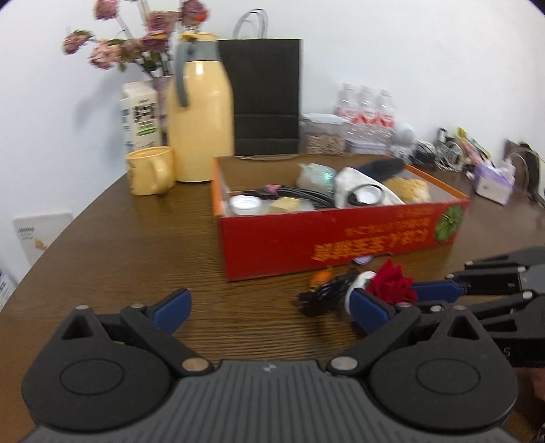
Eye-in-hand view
Check which of the yellow thermos jug located at [200, 111] and the table located at [136, 256] is farther from the camera.
the yellow thermos jug

Would the yellow mug located at [150, 170] be more than 700 mm from the camera in this shot? True or false?
false

For this image, determine the depth of the nut jar located at [323, 134].
596 mm

Is the surface at [391, 57] further away from the camera than the milk carton located at [140, 111]? True or false?
true

The yellow thermos jug located at [200, 111] and the yellow mug located at [150, 170]: distance?
144 mm

Who's closer to the camera, the black paper bag located at [266, 96] or the box located at [306, 239]?
the box

